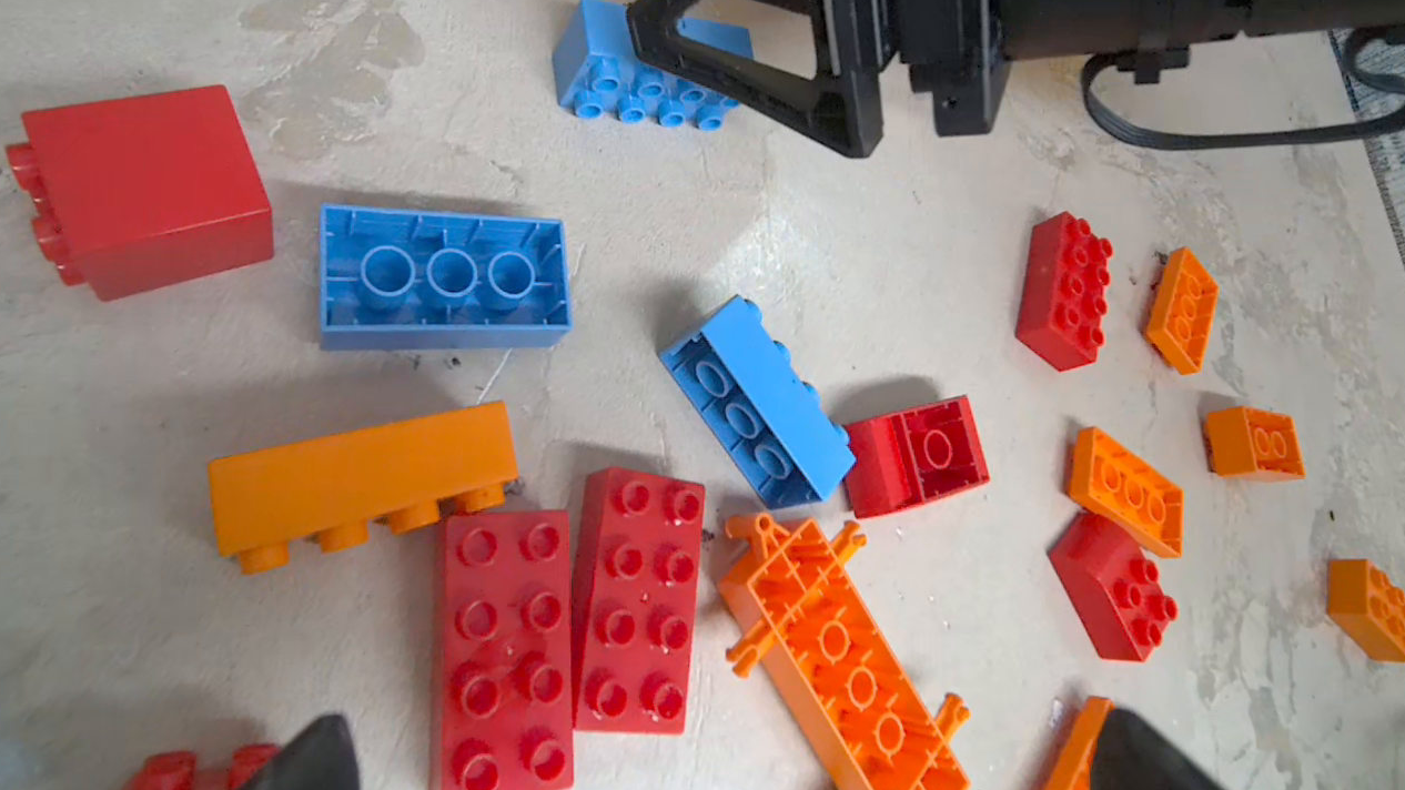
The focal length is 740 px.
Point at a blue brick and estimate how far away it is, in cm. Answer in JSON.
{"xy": [731, 370], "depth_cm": 22.5}
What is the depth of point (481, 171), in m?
0.235
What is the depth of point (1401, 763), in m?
0.404
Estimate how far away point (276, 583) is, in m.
0.181
